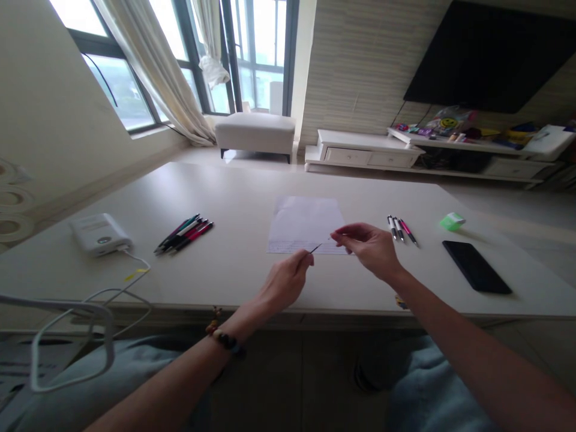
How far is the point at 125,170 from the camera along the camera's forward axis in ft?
5.053

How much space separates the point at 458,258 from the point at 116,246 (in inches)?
30.21

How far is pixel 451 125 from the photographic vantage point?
5.109 feet

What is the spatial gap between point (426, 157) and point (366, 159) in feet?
2.436

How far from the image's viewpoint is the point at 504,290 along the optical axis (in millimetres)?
364

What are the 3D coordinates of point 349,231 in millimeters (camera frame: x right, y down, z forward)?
(104, 35, 309)

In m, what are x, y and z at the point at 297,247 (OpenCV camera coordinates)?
(0.026, 0.101, 0.457)

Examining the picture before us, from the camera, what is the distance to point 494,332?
0.539 metres

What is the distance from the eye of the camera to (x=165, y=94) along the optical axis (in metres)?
1.528

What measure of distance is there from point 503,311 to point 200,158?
7.514 feet

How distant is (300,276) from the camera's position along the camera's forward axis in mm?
295

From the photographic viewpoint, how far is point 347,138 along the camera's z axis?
1640mm

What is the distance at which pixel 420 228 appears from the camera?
0.531m

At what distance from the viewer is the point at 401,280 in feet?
0.804

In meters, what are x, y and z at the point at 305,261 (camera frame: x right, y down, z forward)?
(0.030, 0.102, 0.318)

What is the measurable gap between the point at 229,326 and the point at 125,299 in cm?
19.6

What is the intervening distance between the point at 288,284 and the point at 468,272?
0.430 metres
